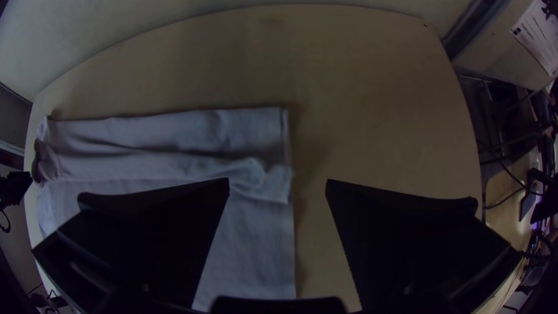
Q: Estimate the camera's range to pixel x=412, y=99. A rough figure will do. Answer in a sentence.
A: Measured from the camera, pixel x=412, y=99 is 0.22 m away.
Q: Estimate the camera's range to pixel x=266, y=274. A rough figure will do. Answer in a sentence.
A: Measured from the camera, pixel x=266, y=274 is 0.17 m away.
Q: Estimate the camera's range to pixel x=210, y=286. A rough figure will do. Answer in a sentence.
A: Measured from the camera, pixel x=210, y=286 is 0.16 m away.
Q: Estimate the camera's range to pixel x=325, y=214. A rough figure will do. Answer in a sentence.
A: Measured from the camera, pixel x=325, y=214 is 0.19 m away.
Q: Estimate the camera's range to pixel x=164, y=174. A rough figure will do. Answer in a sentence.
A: Measured from the camera, pixel x=164, y=174 is 0.20 m away.
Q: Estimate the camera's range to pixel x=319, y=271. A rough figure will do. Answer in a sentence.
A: Measured from the camera, pixel x=319, y=271 is 0.17 m away.
